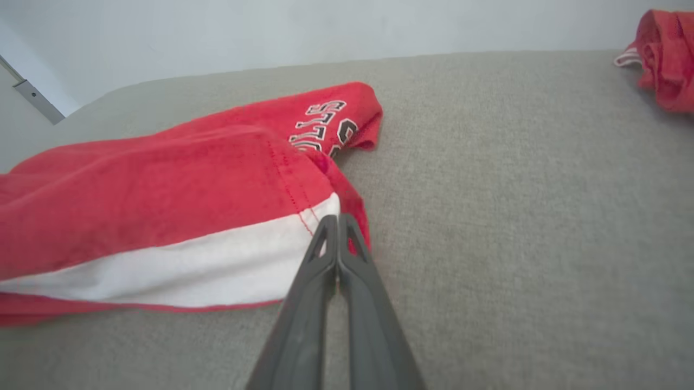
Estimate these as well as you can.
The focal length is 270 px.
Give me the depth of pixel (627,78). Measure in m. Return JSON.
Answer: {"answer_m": 0.207}
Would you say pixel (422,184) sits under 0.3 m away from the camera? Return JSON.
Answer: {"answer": true}
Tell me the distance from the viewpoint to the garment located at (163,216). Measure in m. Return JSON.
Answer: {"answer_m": 0.128}
